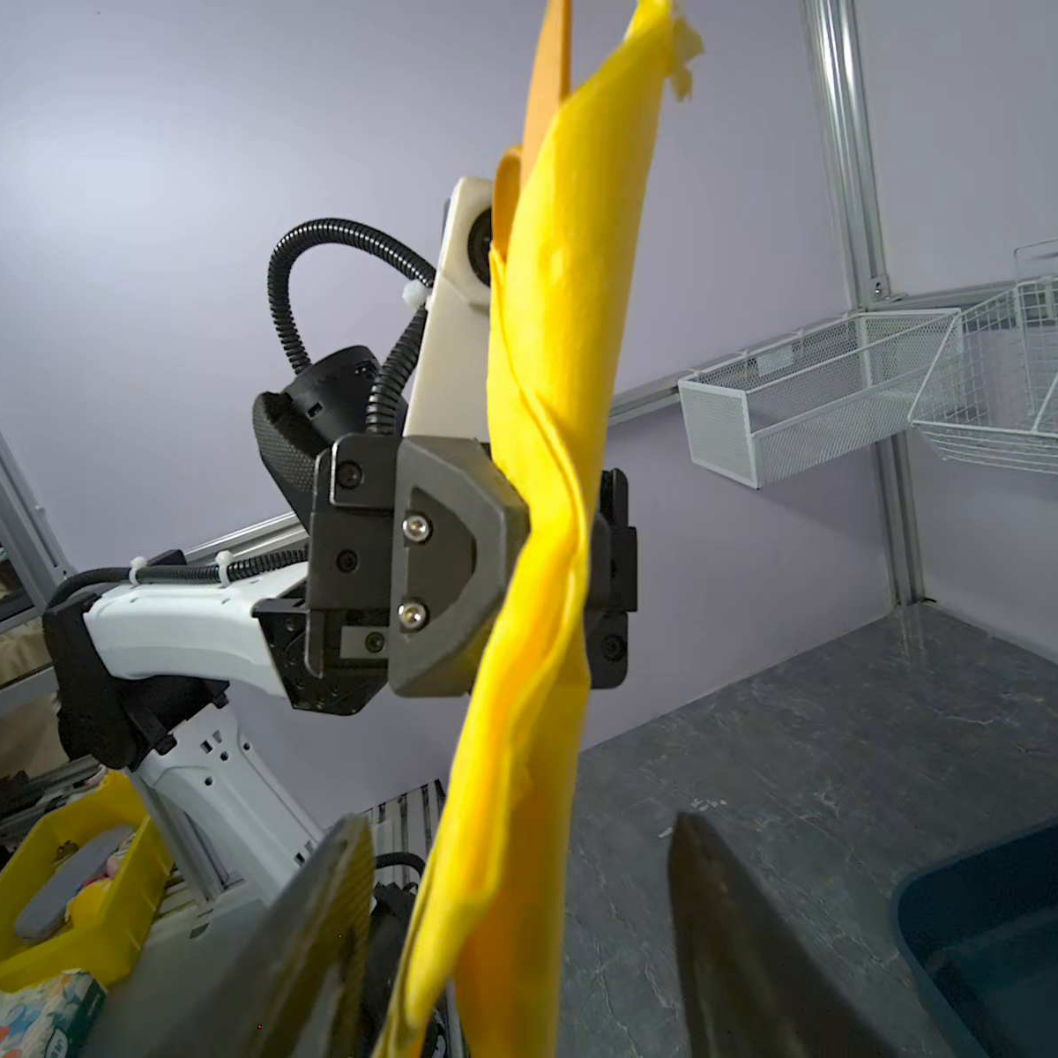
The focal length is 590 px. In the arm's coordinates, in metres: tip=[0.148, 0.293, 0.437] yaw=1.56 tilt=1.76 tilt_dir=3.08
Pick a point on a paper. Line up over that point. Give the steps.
Paper: pixel (552, 367)
Going straight down, the gripper lands: below the image
Offset right in the image ~ 0.027 m
Offset up in the image ~ 0.015 m
Image right, in the arm's axes = (cos(yaw), sin(yaw)) = (cos(1.56), sin(1.56)) = (0.011, 1.000)
Image up, in the arm's axes = (-sin(yaw), cos(yaw)) = (-1.000, 0.011)
Move = offset right * image right + offset up * image up = 0.027 * (0.011, 1.000) + 0.015 * (-1.000, 0.011) = (-0.015, 0.027) m
Target = tip + move = (0.148, 0.293) + (-0.015, 0.027) = (0.133, 0.320) m
Distance to move = sqrt((-0.015)**2 + 0.027**2) = 0.031 m
Lined up already (within 0.02 m)? 0.031 >= 0.02, so no
